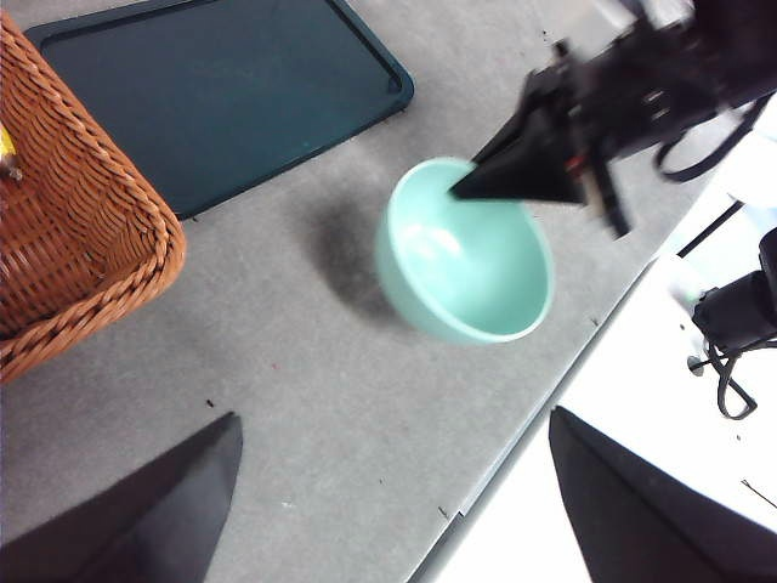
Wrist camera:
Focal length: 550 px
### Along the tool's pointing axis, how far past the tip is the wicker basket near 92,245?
19.7 centimetres.

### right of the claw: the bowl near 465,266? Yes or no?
Yes.

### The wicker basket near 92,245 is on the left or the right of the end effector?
Left.

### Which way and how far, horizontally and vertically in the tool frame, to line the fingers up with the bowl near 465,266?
Right by 4.9 centimetres and down by 5.2 centimetres.

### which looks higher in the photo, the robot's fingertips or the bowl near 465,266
The bowl near 465,266.

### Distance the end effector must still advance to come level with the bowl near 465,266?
27.9 centimetres.

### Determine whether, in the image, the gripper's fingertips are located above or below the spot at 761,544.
Above.

